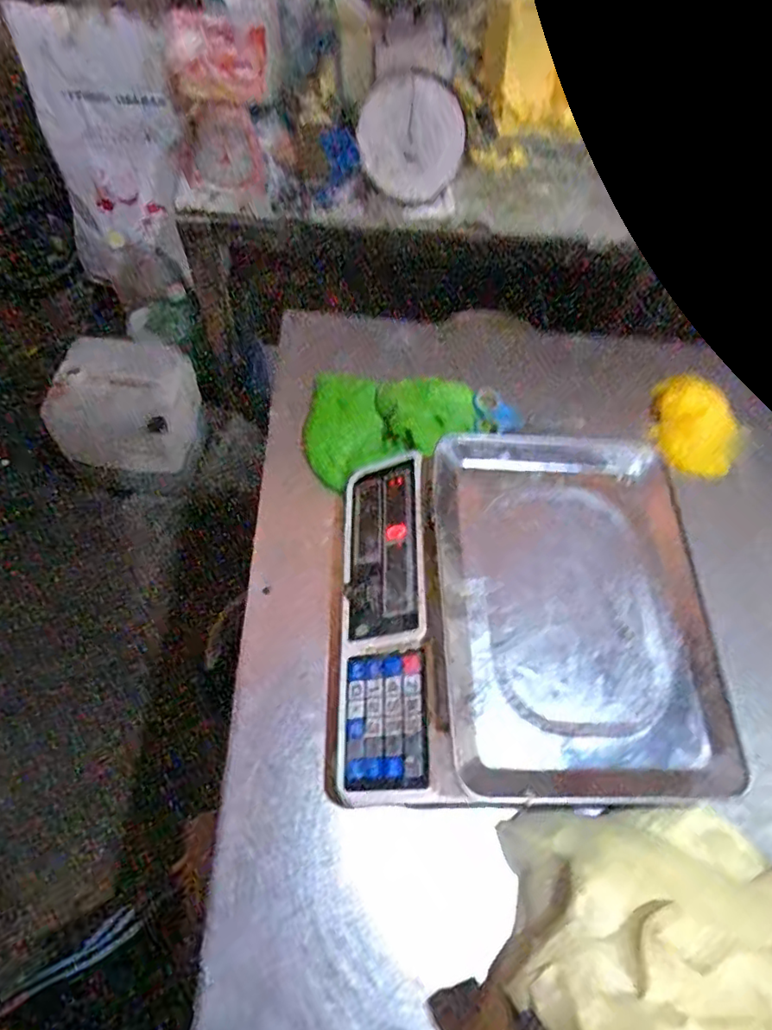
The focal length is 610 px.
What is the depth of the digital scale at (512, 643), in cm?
56.0
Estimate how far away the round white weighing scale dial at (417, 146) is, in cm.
102.5
